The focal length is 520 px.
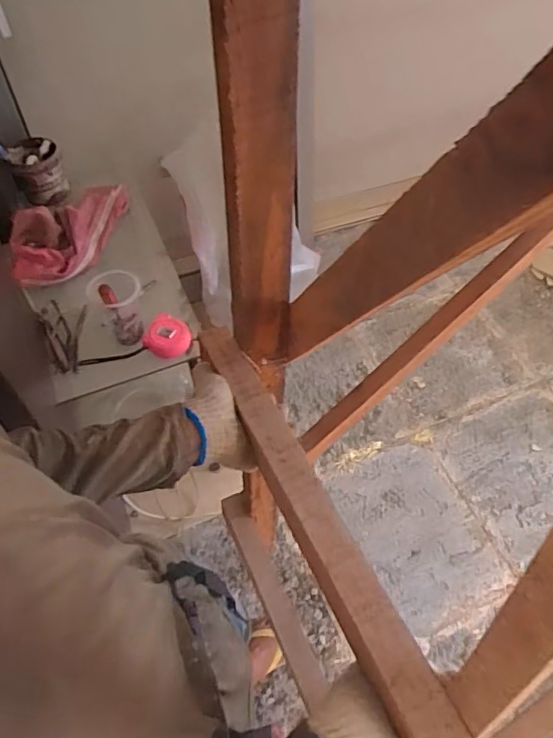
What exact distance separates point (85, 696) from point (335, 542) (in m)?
0.249

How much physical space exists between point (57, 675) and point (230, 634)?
0.388m

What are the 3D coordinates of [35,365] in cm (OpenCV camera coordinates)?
(-48.4, -1.0, 109.7)

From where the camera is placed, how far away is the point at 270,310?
56.0 cm

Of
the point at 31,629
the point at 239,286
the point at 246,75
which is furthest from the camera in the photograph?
the point at 239,286

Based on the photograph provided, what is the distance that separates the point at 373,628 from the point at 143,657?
178 mm

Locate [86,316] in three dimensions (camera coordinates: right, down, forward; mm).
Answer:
(-395, -114, 1122)

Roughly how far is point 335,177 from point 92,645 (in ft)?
5.668

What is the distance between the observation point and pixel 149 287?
3.924 ft

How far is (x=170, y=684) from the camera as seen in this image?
14.57 inches

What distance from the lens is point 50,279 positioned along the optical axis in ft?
3.842

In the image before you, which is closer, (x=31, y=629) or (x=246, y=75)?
(x=31, y=629)

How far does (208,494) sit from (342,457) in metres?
0.423

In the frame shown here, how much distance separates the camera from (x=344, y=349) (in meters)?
1.964

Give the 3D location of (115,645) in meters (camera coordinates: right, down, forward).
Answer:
(-0.084, 0.145, 0.294)

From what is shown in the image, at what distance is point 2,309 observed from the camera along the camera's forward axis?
45.68 inches

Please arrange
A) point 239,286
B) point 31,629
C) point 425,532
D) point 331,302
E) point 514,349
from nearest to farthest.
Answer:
1. point 31,629
2. point 331,302
3. point 239,286
4. point 425,532
5. point 514,349

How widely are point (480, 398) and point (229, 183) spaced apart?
61.53 inches

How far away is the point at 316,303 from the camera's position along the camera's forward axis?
0.505 m

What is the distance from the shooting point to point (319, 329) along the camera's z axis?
1.696 feet

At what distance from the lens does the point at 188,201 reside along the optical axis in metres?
1.526

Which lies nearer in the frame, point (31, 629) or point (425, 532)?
point (31, 629)

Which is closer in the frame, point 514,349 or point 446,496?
point 446,496
